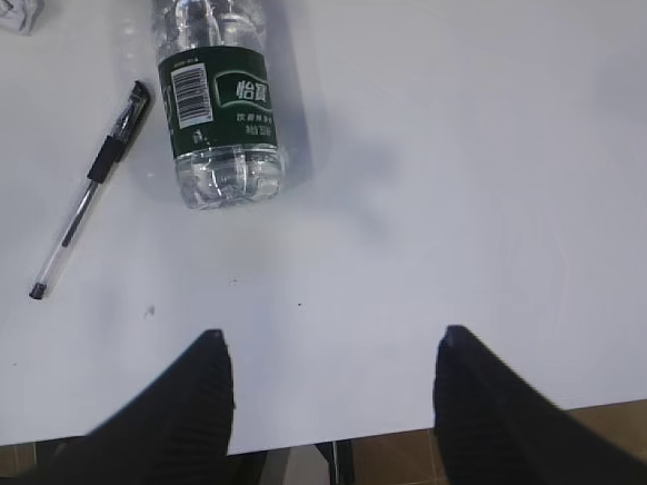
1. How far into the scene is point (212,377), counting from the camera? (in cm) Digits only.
10.1
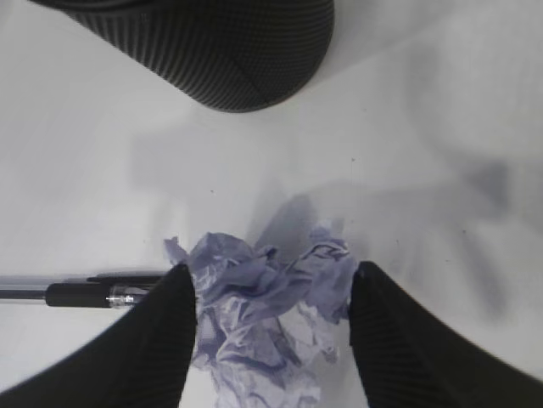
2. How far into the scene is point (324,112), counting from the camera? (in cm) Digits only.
17.5
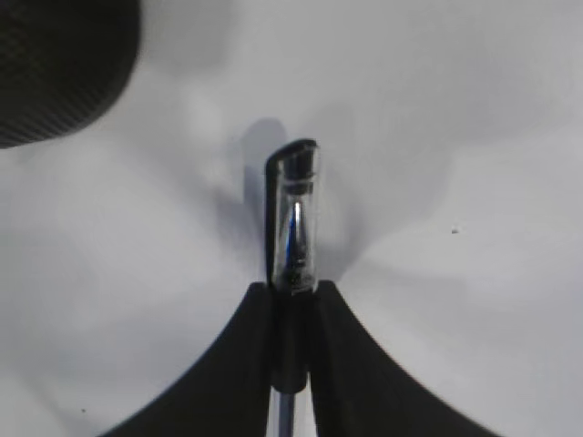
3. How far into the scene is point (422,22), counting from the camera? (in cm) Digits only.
11.0
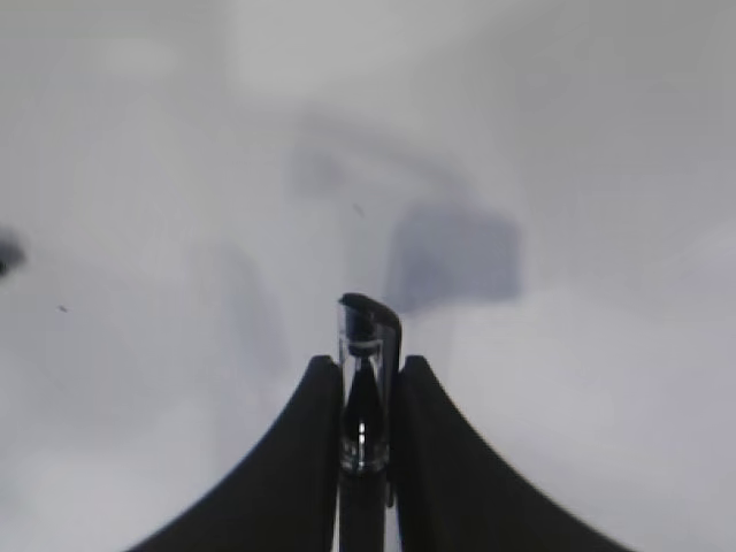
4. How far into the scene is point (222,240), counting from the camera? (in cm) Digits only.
14.7
